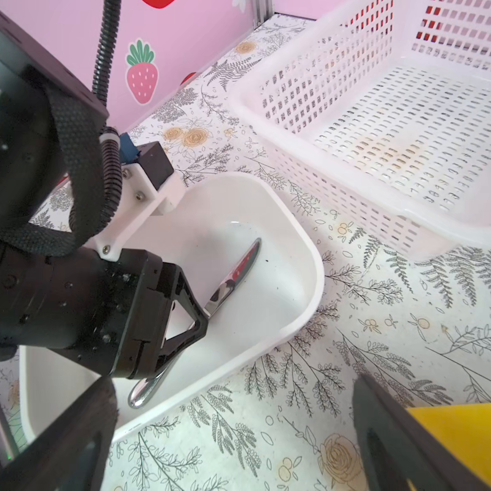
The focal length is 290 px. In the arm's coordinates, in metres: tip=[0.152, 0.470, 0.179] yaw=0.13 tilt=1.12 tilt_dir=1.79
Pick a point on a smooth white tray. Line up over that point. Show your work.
Smooth white tray: pixel (228, 211)
Where the gripper would land: (270, 430)
Offset right in the picture ≈ -0.027 m
Offset up in the picture ≈ 0.192 m
Picture right, in the arm's axes = (cos(yaw), sin(yaw)) = (cos(0.13), sin(0.13)) = (0.992, 0.130)
Picture up, in the arm's axes = (-sin(yaw), cos(yaw)) = (-0.130, 0.992)
Move = offset right · picture right + offset up · picture up = -0.027 · (0.992, 0.130) + 0.192 · (-0.130, 0.992) = (-0.052, 0.187) m
Goal = tip + move = (0.152, 0.470) + (-0.052, 0.187) = (0.100, 0.657) m
Distance to move = √((-0.052)² + 0.187²) = 0.194 m
Already lined up (within 0.02 m)? 0.194 ≥ 0.02, so no
